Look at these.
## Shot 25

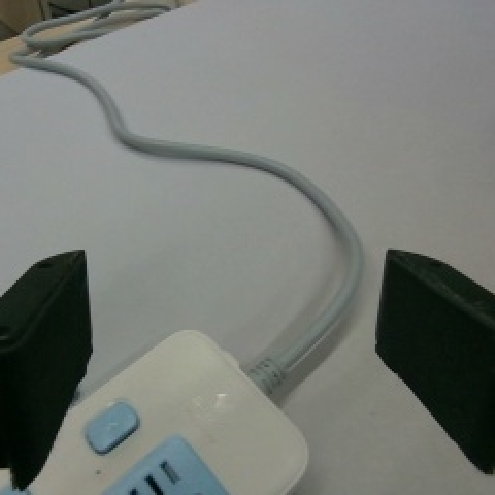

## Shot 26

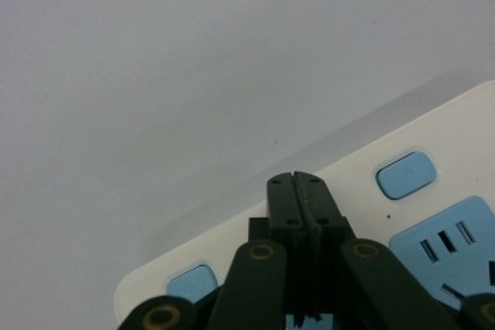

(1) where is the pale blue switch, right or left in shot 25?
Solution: left
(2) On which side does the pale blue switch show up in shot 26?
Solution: right
